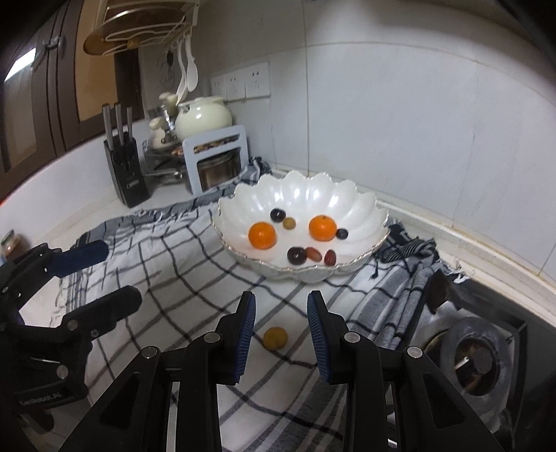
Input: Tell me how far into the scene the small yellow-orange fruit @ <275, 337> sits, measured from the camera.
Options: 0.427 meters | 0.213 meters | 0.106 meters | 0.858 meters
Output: 0.213 meters
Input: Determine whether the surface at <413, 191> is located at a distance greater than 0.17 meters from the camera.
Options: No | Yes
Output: Yes
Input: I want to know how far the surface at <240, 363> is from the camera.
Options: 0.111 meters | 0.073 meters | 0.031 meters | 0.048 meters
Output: 0.073 meters
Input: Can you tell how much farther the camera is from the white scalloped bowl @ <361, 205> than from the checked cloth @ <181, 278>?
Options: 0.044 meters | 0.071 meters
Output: 0.071 meters
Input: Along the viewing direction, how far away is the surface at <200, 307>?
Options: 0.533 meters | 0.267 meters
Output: 0.267 meters
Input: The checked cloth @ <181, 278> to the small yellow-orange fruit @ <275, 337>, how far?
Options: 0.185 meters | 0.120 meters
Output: 0.185 meters
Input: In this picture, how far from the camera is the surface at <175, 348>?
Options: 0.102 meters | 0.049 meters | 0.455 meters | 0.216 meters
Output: 0.216 meters
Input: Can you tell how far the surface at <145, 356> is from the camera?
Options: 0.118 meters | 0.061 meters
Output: 0.061 meters
